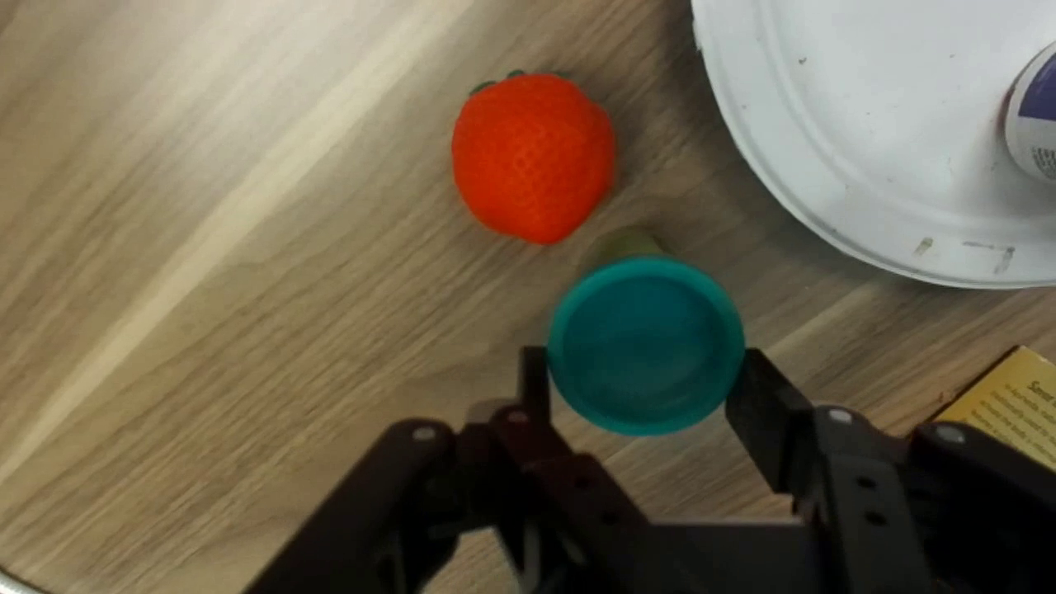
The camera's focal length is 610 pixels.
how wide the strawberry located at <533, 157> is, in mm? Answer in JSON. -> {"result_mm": 44}
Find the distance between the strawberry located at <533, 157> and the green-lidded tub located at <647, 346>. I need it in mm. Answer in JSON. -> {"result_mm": 61}
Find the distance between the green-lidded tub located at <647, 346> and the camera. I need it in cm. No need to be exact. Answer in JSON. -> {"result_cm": 17}
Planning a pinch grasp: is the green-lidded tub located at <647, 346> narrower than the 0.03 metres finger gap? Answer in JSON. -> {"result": false}
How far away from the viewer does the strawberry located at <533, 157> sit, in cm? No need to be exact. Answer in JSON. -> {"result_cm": 15}
